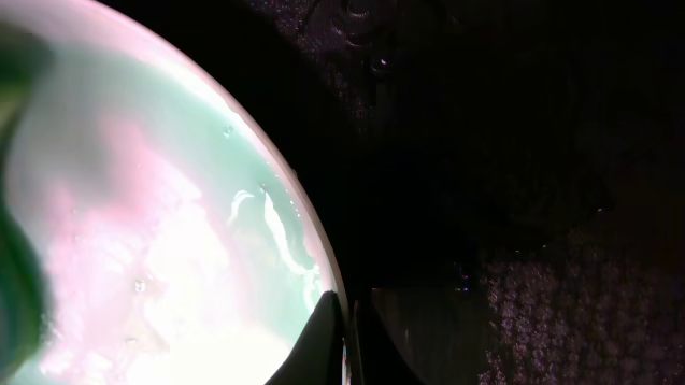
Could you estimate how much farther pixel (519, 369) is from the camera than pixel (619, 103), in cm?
~2.2 centimetres
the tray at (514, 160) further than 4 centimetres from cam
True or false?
True
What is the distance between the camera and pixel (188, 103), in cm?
~10.0 centimetres
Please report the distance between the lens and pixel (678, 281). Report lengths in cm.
~8.9 centimetres
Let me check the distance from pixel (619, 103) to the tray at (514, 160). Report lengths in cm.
~2.6 centimetres
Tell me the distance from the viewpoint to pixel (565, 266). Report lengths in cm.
~9.3 centimetres
